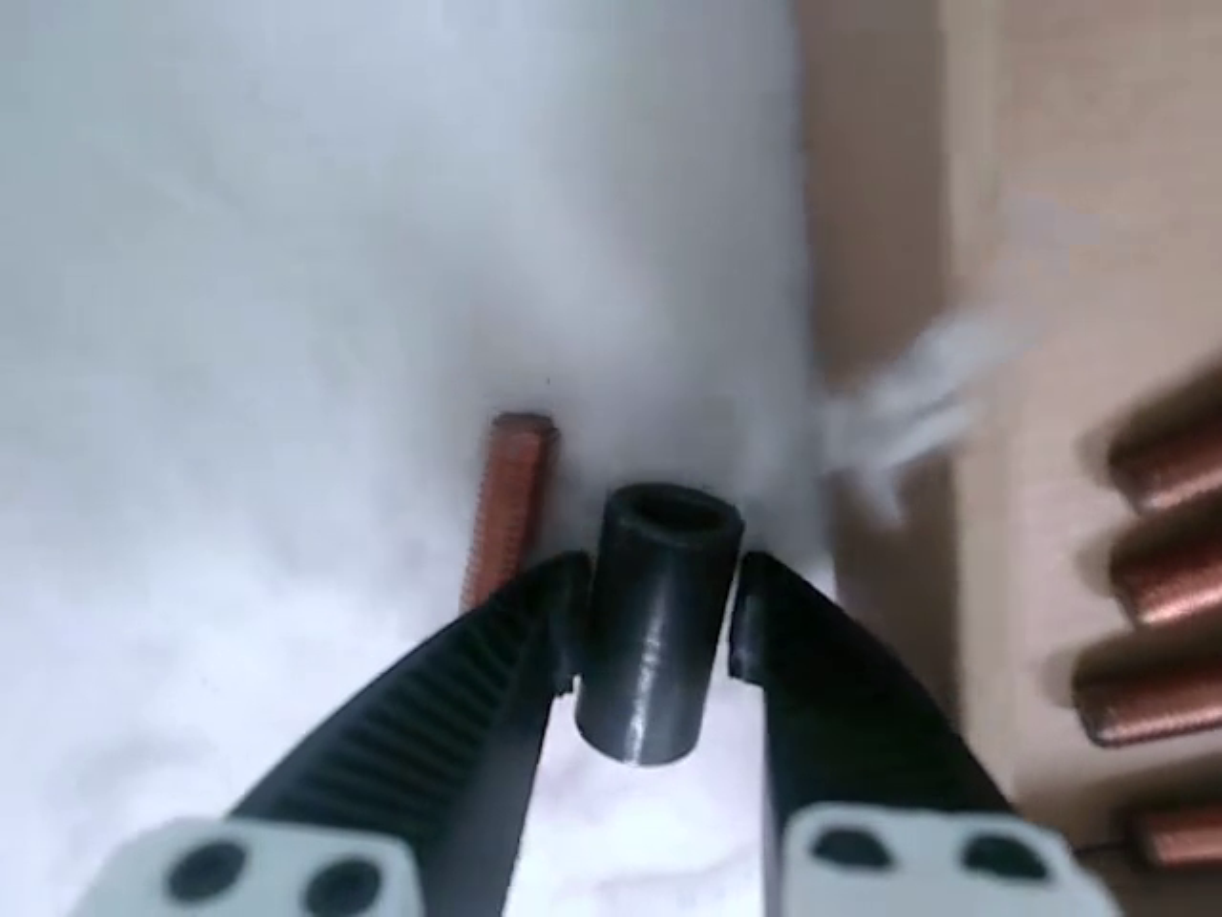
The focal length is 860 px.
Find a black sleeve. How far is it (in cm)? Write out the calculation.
Pixel: (659, 640)
Endpoints: (628, 763), (680, 486)
Size in the image = √((680 − 628)² + (763 − 486)²) = 282 px
Actual size ≈ 4.0 cm
Depth = focal length × actual size / size in the image = 860 × 4.0 / 282 = 12.2 cm
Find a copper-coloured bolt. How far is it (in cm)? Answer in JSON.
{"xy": [512, 501], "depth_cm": 11.5}
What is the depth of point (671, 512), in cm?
11.8
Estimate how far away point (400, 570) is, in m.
0.12
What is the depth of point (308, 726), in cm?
12.9
